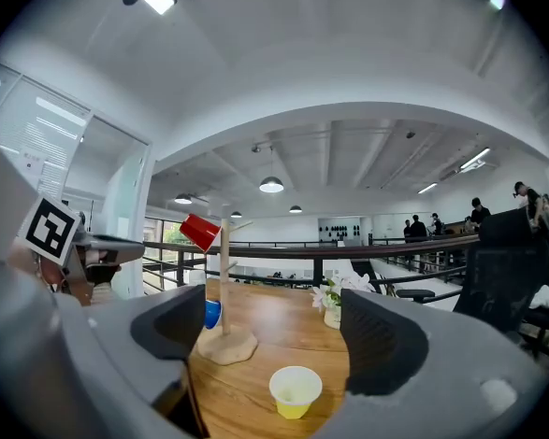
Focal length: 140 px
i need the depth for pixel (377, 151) 127.0 inches
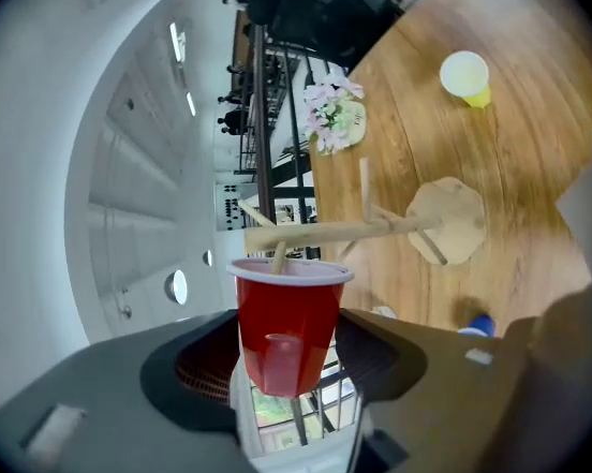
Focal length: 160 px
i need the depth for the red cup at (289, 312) 2.9 inches
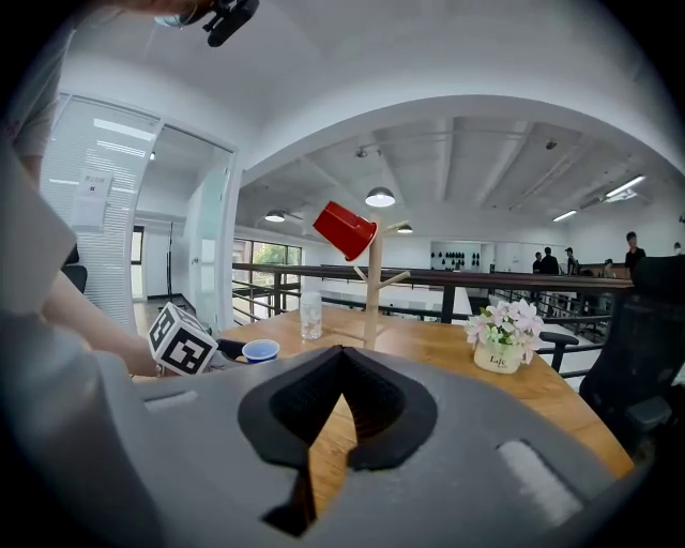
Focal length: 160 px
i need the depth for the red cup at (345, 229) 8.3 inches
